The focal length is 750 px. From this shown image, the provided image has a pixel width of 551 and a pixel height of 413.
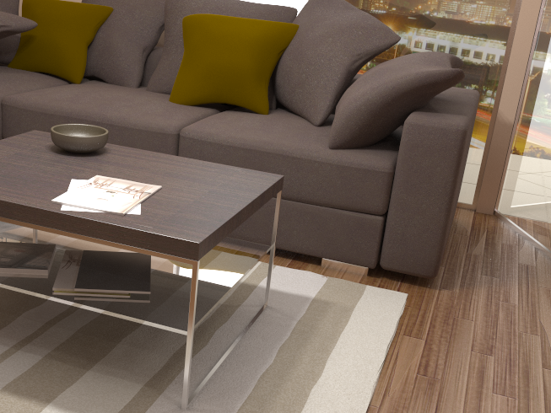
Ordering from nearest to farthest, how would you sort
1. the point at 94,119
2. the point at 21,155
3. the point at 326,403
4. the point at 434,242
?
the point at 326,403, the point at 21,155, the point at 434,242, the point at 94,119

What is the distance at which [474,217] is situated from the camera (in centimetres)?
459

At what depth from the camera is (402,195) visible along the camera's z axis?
10.9 ft

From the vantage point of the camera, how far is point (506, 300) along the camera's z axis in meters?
3.40

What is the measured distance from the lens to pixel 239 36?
399 centimetres

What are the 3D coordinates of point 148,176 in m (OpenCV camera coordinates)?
(-0.45, -0.11, 2.66)

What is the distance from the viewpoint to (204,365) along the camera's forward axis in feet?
8.28

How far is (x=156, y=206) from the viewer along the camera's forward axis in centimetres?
235

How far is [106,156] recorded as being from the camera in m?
2.86

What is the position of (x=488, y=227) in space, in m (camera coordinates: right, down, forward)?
(1.24, 0.12, 4.43)

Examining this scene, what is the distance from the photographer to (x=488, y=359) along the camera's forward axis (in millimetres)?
2833

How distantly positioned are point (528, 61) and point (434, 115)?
1.37 metres

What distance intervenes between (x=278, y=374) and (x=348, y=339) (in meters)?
0.41

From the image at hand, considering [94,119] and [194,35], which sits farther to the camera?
[194,35]

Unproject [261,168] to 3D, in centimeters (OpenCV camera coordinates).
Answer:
(-6, -18, 346)

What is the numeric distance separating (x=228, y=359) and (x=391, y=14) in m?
2.74

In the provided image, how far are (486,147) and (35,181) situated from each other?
2998 mm

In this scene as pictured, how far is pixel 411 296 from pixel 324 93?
1102mm

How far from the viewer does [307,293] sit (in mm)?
3198

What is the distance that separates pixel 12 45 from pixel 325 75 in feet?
6.60

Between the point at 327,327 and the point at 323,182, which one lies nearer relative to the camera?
the point at 327,327

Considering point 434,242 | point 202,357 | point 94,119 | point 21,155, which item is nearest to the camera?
point 202,357

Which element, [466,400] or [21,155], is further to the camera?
[21,155]
